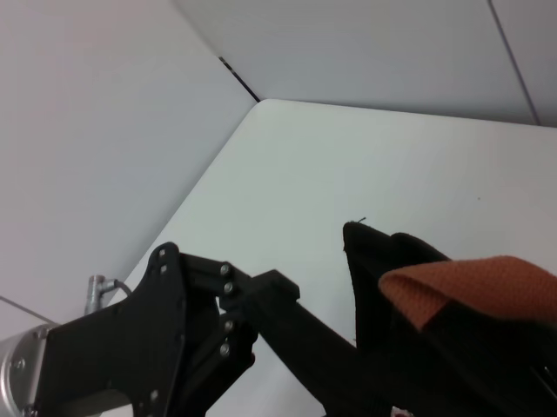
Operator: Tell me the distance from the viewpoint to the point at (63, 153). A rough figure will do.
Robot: 61 cm.
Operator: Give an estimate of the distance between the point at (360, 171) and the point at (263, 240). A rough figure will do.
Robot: 13 cm.
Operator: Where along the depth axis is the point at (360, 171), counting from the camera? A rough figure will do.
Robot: 55 cm.
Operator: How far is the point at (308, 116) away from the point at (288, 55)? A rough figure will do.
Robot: 9 cm.
